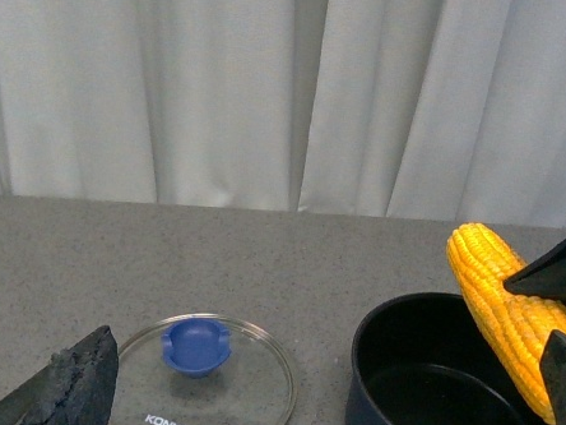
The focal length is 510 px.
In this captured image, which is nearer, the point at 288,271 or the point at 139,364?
the point at 139,364

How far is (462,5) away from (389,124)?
0.520 feet

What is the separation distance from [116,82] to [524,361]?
547 millimetres

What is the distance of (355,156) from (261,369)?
1.070 ft

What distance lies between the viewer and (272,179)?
2.272 feet

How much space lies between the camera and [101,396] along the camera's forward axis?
8.7cm

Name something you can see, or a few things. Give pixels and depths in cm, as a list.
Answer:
- lid (200,392): 43.1 cm

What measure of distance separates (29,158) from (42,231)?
117mm

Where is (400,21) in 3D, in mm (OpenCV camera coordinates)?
(136, -220, 606)

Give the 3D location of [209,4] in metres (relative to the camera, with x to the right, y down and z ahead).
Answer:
(-0.083, -0.233, 0.591)

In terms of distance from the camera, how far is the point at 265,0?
1.898 feet

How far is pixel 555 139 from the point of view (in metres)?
0.668

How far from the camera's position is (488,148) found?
68.1cm

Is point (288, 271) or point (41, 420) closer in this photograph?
point (41, 420)

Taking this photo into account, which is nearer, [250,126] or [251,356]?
[251,356]

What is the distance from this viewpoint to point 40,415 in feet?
0.229

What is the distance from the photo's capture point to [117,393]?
0.424 m

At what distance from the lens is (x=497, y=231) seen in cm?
71.1
